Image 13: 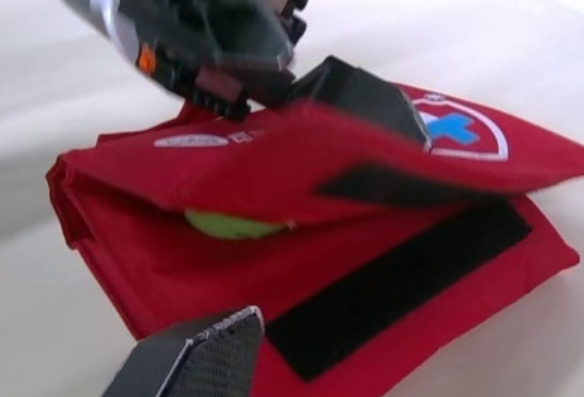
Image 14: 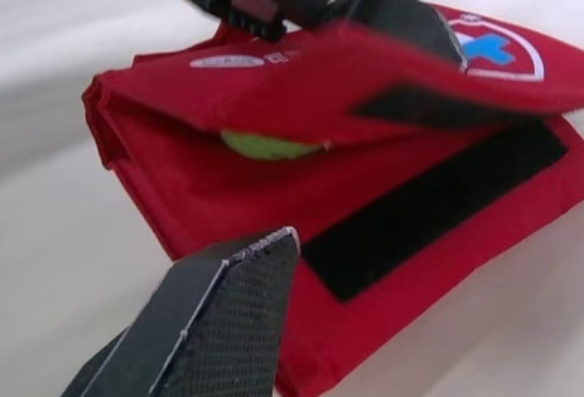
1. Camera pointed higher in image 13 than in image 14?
yes
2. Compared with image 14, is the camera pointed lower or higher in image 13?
higher
